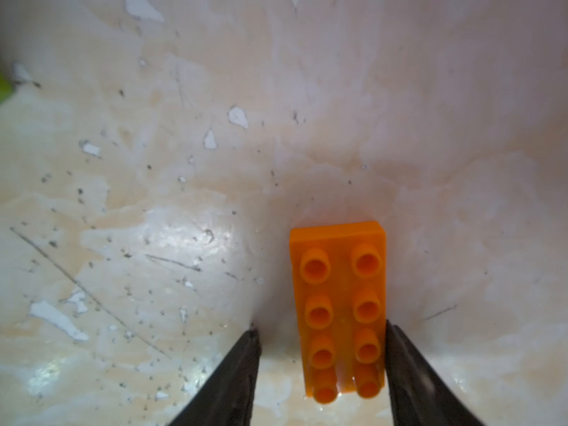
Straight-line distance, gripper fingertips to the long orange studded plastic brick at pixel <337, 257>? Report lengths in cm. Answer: 3.9 cm
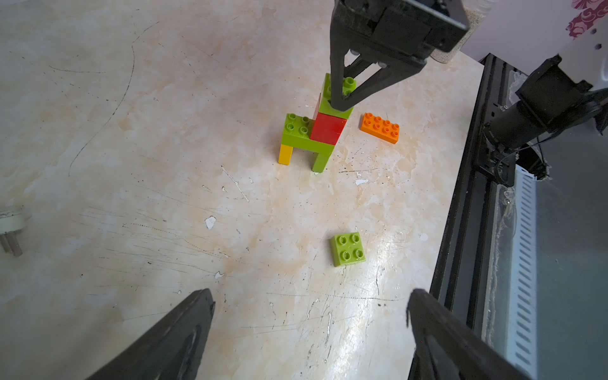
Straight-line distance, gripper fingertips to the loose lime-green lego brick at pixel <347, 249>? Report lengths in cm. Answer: 15.5 cm
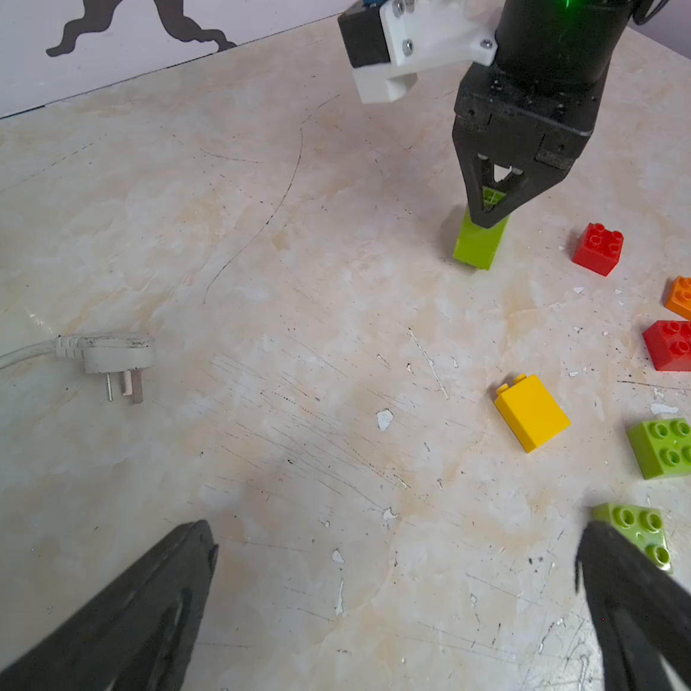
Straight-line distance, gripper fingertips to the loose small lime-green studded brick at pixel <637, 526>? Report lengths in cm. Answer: 20.6 cm
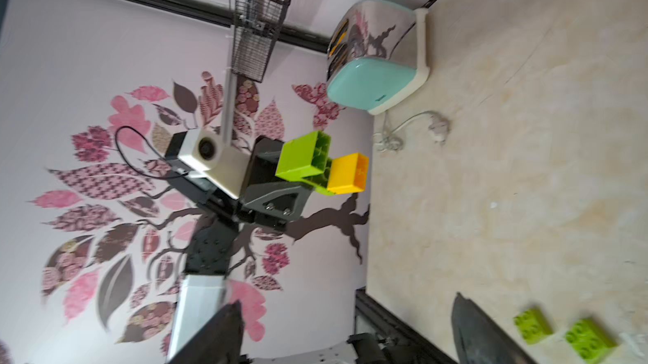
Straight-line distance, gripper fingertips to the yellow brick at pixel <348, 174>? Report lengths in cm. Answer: 16.6 cm
